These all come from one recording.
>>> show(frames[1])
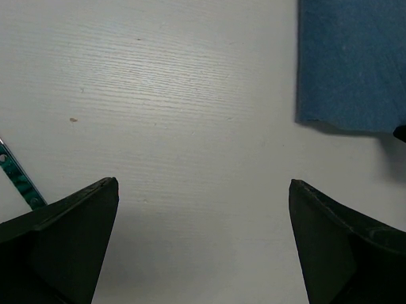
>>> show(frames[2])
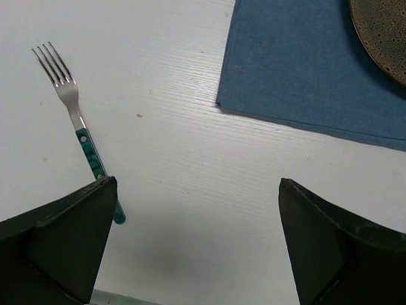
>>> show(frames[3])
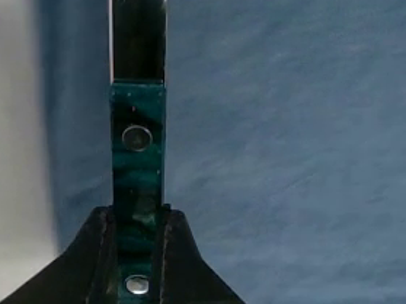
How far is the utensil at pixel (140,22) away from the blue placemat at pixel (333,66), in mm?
73
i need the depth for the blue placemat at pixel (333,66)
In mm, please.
170
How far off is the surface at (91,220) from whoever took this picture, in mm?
133
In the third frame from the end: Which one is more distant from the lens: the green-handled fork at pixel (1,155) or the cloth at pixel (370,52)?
cloth
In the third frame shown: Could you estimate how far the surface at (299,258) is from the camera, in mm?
221
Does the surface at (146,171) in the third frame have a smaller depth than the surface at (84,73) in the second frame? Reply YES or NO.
YES
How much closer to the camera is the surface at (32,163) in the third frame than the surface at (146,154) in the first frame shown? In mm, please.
146
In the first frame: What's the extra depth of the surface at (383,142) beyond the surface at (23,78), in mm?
113
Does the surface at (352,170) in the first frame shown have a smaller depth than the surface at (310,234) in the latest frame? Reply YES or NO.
NO
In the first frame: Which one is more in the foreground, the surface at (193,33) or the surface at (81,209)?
surface at (81,209)
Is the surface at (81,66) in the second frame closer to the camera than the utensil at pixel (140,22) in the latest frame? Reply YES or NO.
NO
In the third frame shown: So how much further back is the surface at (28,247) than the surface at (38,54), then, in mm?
45
